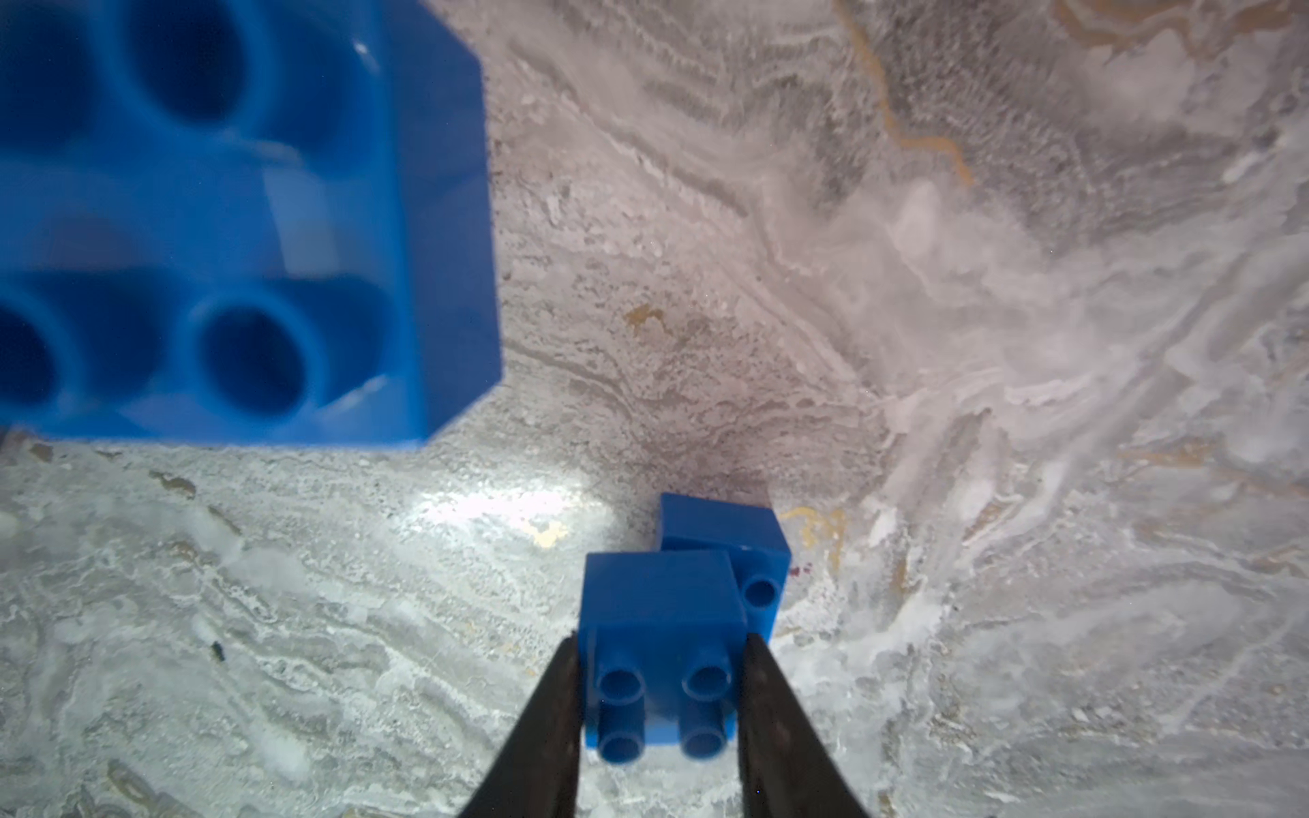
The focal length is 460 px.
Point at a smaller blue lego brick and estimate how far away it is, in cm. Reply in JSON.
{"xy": [661, 628], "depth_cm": 8.5}
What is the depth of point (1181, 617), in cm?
13.8
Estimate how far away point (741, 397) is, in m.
0.118
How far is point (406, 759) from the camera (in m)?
0.152
